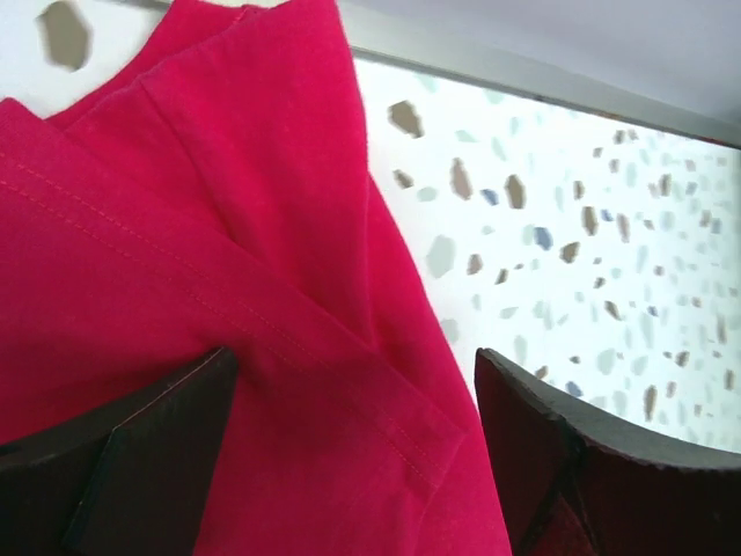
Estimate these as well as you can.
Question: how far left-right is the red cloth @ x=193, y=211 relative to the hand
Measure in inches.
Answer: It comes to 2.0 in to the left.

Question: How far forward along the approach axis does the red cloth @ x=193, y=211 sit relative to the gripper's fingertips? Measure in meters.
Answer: Around 0.033 m to go.

